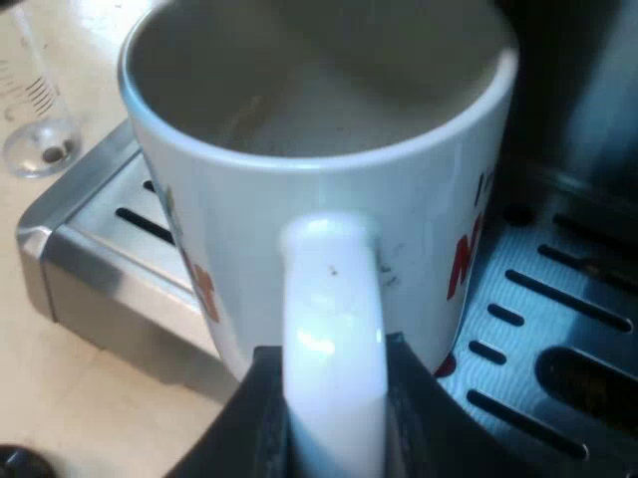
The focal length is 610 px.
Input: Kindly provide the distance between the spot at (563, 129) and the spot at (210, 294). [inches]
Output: About 5.4 in
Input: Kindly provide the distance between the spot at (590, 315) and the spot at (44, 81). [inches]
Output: About 9.7 in
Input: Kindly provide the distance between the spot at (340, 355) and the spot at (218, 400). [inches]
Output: About 6.1 in
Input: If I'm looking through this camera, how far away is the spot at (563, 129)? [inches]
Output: About 8.4 in
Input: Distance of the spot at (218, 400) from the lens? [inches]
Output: About 9.2 in
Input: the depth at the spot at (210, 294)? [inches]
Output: About 5.8 in
